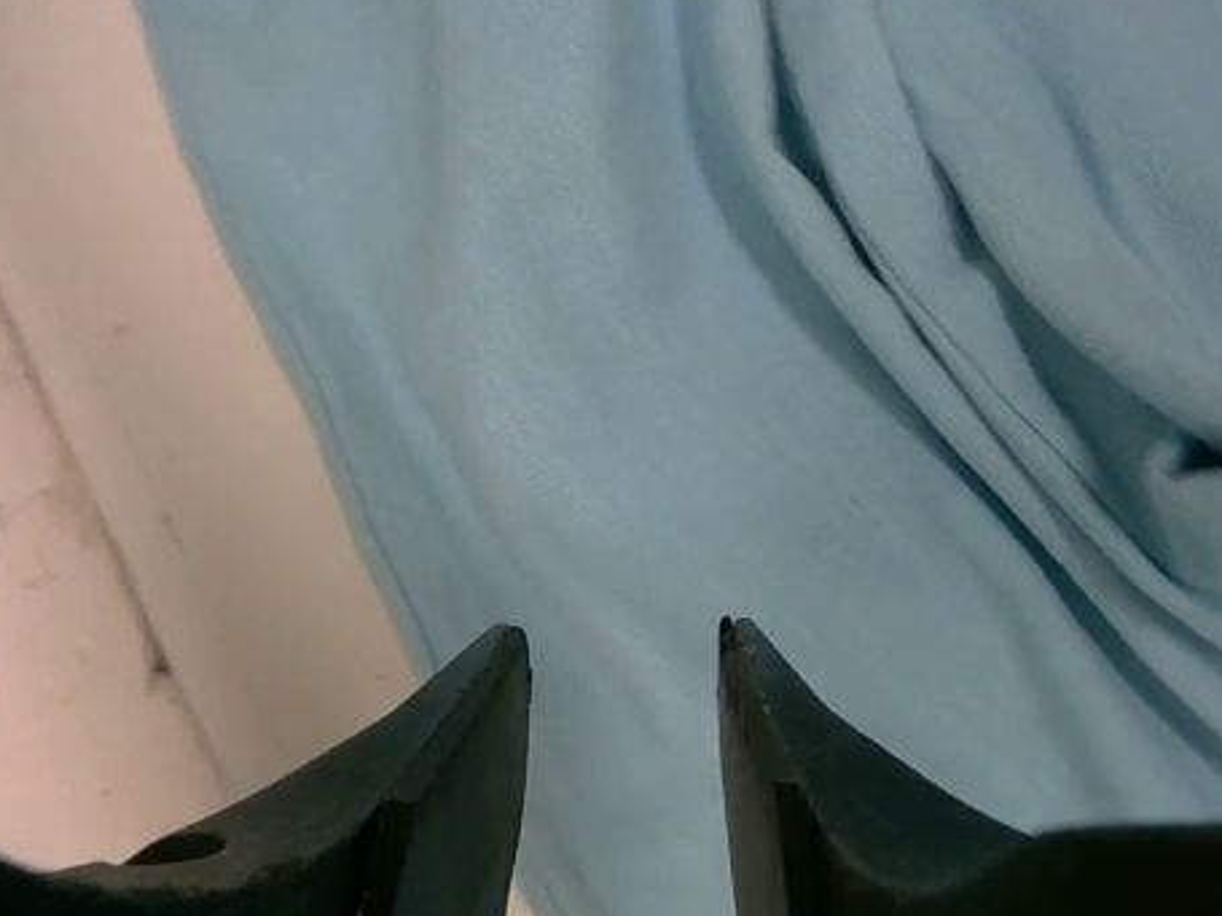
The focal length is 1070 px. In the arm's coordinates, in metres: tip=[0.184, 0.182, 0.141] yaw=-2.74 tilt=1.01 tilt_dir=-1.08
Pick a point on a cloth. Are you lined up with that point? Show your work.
Cloth: at (683, 259)
Going straight down, the gripper lands at: (702, 643)
Offset right in the image ~ -0.002 m
Offset up in the image ~ 0.093 m
Image right, in the arm's axes = (cos(yaw), sin(yaw)) = (cos(-2.74), sin(-2.74)) = (-0.920, -0.391)
Image up, in the arm's axes = (-sin(yaw), cos(yaw)) = (0.391, -0.920)
Move = offset right * image right + offset up * image up = -0.002 * (-0.920, -0.391) + 0.093 * (0.391, -0.920) = (0.038, -0.085) m
Goal = tip + move = (0.184, 0.182) + (0.038, -0.085) = (0.222, 0.097) m
Distance to move = sqrt(0.038**2 + (-0.085)**2) = 0.093 m
Lined up (within 0.02 m)? 0.093 >= 0.02, so no
